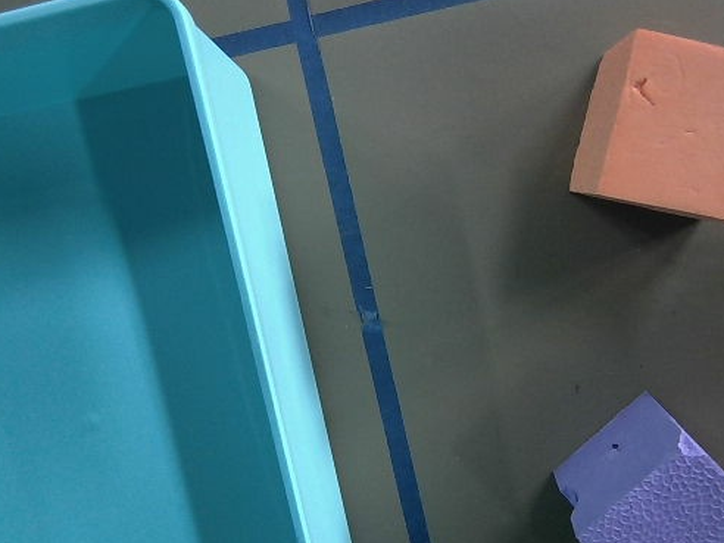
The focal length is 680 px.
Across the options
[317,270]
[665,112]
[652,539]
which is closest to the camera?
[665,112]

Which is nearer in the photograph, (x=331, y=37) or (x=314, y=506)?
(x=314, y=506)

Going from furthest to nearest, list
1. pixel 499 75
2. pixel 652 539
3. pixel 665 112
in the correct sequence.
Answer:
pixel 499 75 > pixel 652 539 > pixel 665 112

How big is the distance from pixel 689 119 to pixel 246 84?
0.180m

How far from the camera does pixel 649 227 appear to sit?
0.989 feet

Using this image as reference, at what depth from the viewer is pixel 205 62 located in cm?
22.3

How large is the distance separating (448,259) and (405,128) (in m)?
0.063

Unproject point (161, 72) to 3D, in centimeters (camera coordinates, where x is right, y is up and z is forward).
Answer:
(-8.6, 8.5, 29.8)

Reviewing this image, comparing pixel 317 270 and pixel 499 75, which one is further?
pixel 317 270

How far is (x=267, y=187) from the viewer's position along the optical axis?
300 mm

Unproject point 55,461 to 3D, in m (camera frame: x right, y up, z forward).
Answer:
(-0.149, -0.093, 0.345)

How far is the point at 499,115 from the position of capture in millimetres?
301

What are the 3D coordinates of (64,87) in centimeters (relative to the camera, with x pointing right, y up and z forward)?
(-12.5, 7.8, 29.5)

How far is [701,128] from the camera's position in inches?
9.39

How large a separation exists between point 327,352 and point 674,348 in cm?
16.1

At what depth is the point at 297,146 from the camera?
1.024ft

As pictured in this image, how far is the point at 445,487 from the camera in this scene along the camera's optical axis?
1.083ft

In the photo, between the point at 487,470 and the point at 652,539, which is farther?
the point at 487,470

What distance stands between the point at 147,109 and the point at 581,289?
21.3cm

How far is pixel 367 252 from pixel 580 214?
0.099 m

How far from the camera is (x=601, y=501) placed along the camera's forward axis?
27.3 cm

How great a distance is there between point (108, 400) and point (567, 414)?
0.718ft

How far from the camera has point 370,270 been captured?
31.7 cm
